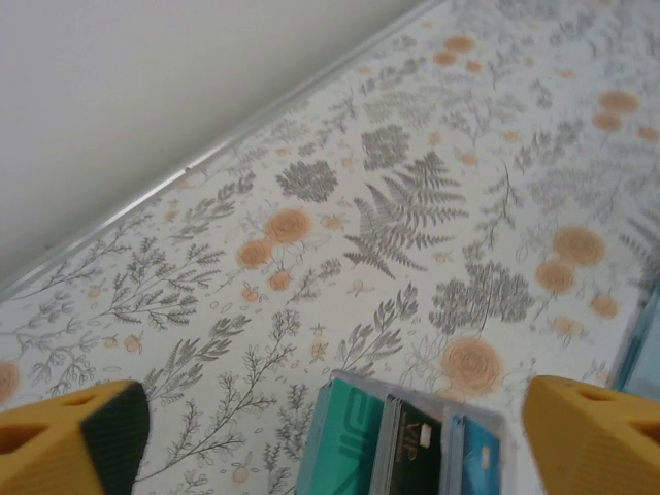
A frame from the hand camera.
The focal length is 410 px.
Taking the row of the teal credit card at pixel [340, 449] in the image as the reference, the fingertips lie above it.
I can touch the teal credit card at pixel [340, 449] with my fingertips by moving 1 cm right, 11 cm down and 8 cm forward.
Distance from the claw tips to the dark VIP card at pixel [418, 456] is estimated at 16 cm.
